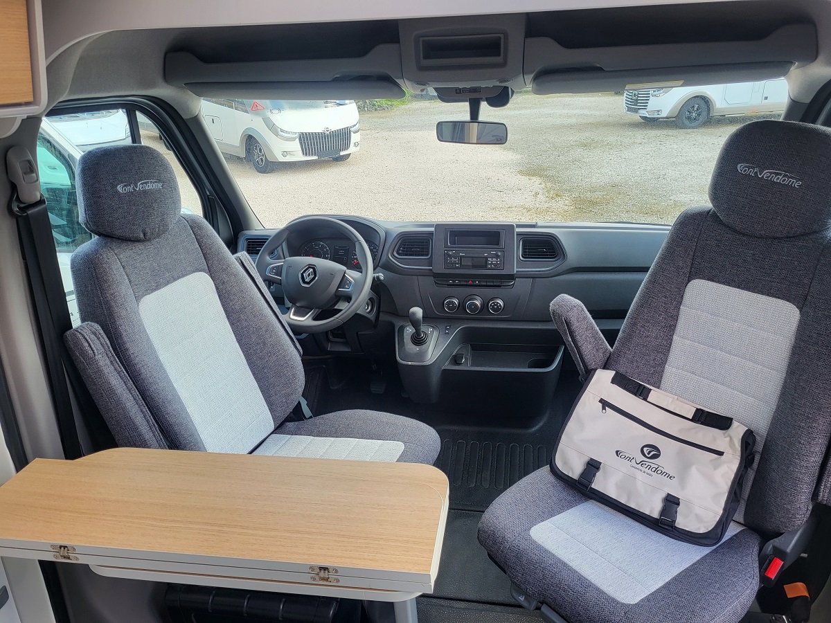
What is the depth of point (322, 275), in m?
1.933
